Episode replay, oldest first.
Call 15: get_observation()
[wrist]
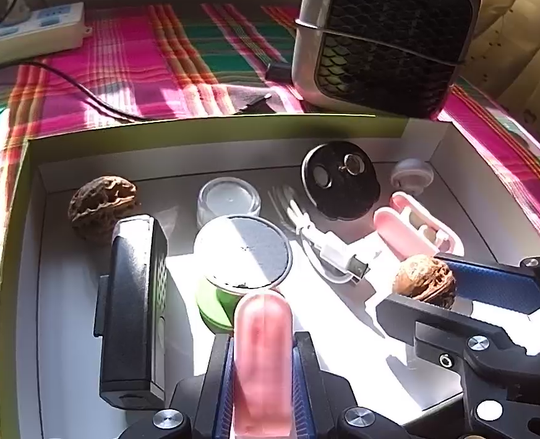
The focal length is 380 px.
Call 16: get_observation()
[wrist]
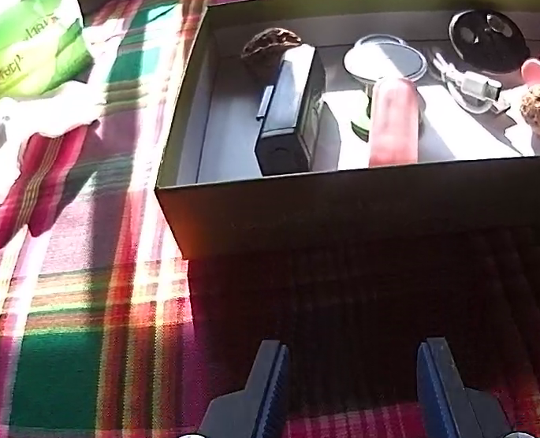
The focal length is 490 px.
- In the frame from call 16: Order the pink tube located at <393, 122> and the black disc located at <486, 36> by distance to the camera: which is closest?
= pink tube
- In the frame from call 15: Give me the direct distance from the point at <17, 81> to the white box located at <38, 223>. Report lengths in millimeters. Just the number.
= 174
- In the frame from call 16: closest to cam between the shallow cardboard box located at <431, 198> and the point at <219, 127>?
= shallow cardboard box located at <431, 198>
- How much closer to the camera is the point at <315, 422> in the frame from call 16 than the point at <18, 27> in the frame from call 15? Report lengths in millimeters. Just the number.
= 132
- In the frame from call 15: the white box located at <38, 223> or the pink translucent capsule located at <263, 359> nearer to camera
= pink translucent capsule
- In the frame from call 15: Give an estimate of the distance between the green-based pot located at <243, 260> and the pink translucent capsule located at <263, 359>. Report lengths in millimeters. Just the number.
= 35
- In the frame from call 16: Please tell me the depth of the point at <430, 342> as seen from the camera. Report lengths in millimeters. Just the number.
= 108
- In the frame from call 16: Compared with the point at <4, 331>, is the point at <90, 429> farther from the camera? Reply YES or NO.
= NO
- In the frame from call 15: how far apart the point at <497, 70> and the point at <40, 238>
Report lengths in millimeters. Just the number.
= 743
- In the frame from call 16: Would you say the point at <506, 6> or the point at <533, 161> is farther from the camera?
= point at <506, 6>
